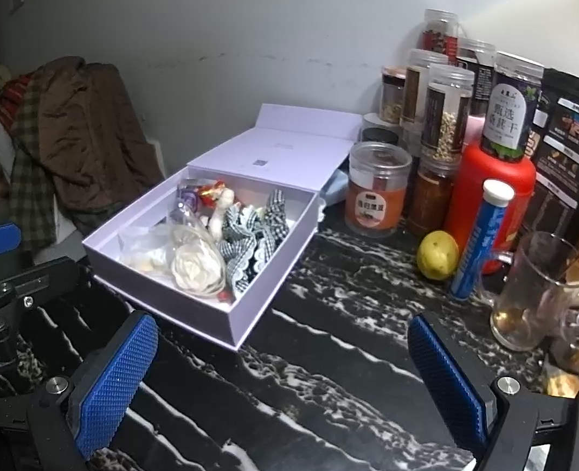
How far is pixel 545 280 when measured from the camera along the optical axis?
9.17 inches

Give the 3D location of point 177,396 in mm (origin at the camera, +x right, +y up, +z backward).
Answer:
(-101, -149, -269)

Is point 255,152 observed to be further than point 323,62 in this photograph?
No

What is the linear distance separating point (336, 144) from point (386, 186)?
203 mm

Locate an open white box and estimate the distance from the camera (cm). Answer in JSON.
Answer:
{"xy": [268, 281], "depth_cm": 34.8}

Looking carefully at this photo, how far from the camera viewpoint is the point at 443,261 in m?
0.358

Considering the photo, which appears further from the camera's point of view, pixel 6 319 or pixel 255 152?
pixel 255 152

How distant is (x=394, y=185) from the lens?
41.1 centimetres

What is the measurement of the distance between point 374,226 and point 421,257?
8.9cm

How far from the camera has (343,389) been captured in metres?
0.281

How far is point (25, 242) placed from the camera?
0.645 meters

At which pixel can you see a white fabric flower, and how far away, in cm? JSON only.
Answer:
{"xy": [198, 268], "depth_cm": 35.9}

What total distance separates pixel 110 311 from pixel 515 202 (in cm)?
48.4

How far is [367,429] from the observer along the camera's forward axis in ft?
0.809

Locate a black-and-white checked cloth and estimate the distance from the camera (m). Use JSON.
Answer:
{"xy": [252, 238], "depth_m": 0.358}

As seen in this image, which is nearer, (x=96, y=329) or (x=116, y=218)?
(x=96, y=329)

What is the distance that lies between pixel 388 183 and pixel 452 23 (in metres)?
0.288

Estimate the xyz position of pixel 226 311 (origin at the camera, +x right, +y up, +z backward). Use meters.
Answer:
(-0.055, -0.066, -0.281)

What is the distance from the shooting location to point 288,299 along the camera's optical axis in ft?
1.212

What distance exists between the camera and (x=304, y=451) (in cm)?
23.3
